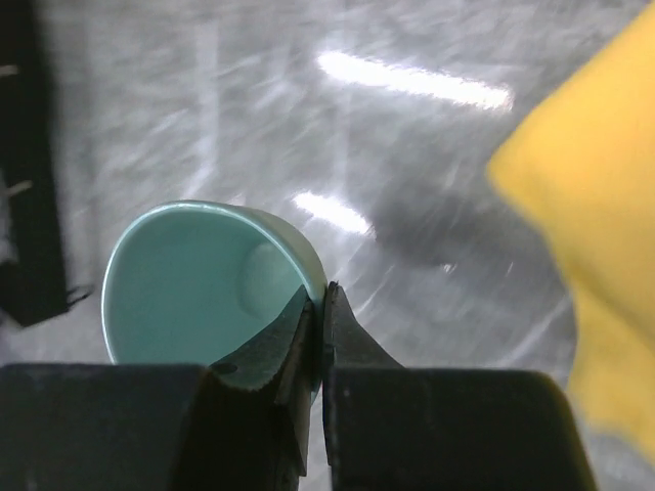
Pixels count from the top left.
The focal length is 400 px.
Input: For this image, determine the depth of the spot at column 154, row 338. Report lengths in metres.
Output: 0.16
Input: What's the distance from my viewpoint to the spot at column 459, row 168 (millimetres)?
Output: 193
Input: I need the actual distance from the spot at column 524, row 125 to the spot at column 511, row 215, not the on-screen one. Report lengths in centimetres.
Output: 5
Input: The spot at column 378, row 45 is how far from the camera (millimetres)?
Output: 198
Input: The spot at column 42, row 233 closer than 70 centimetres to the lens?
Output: yes
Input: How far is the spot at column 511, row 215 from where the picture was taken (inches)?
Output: 7
